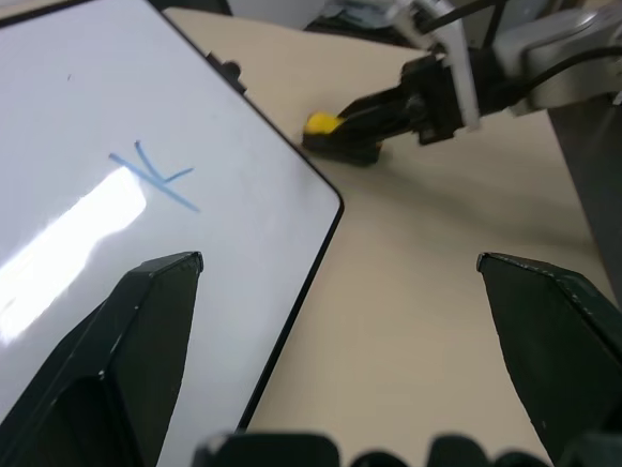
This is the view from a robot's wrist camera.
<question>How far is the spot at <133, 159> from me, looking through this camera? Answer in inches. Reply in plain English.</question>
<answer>Along the camera's viewing axis, the spot at <133, 159> is 8.2 in out.</answer>
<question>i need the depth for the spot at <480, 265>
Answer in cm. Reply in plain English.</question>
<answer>In this image, the depth of the spot at <480, 265> is roughly 10.7 cm.</answer>
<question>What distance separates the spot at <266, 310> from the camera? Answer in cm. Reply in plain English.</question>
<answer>From the viewpoint of this photo, the spot at <266, 310> is 23.2 cm away.</answer>
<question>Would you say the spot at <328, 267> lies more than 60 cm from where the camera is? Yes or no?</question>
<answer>no</answer>
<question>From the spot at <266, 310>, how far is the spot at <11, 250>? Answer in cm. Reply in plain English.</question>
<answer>Measured point to point, the spot at <266, 310> and the spot at <11, 250> are 12.1 cm apart.</answer>
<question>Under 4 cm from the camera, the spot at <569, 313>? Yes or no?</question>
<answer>no</answer>
